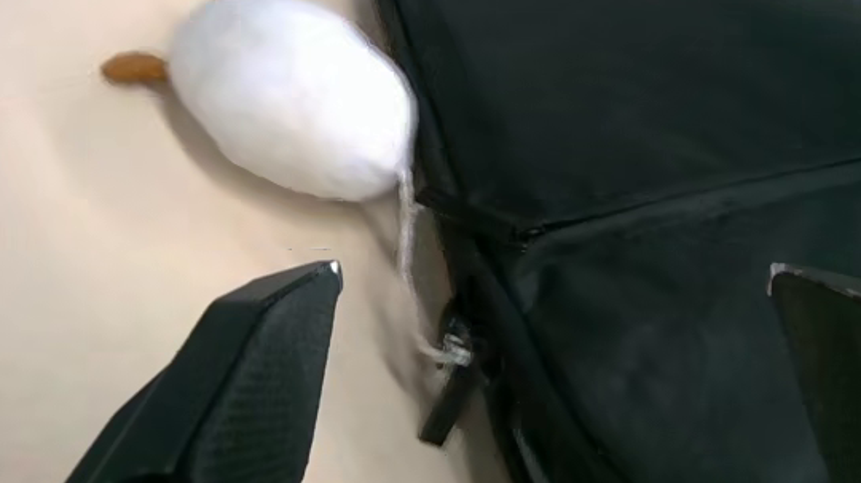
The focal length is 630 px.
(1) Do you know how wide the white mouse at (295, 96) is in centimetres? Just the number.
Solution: 5.8
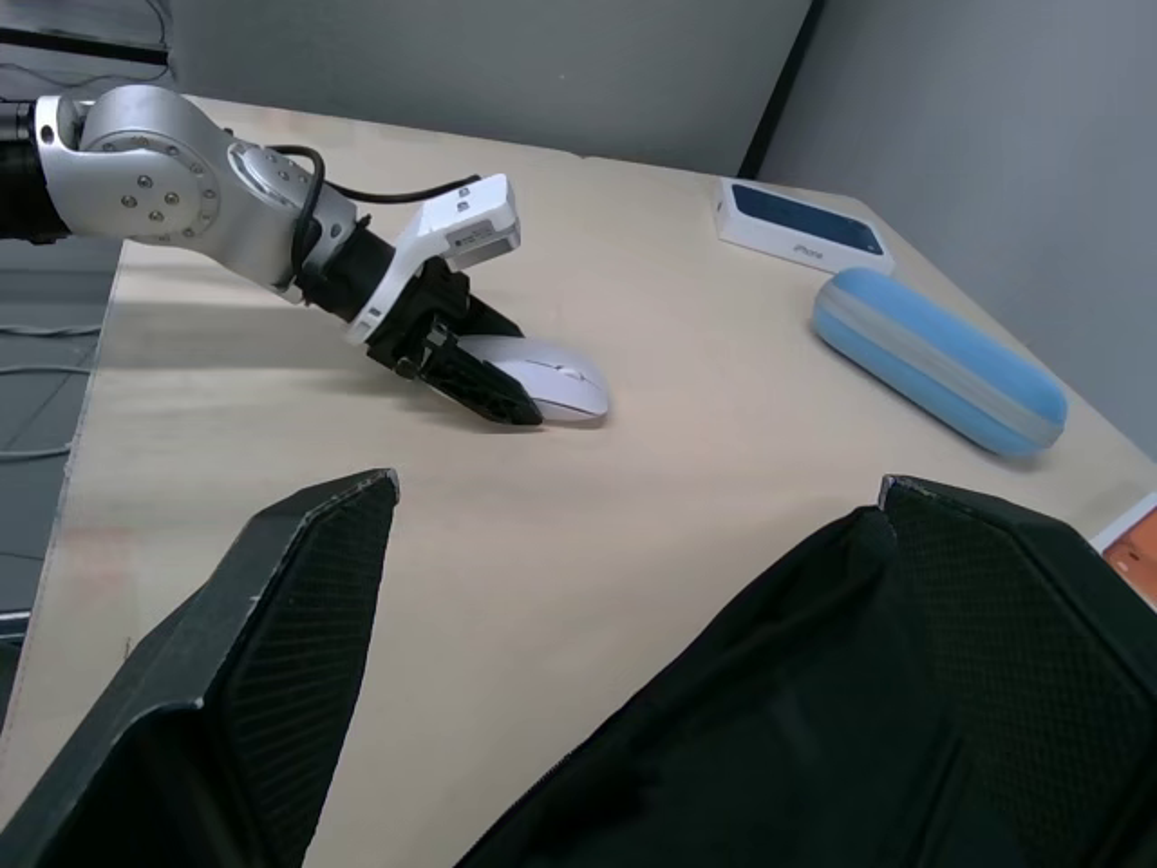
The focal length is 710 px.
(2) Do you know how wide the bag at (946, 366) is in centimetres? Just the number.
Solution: 7.1
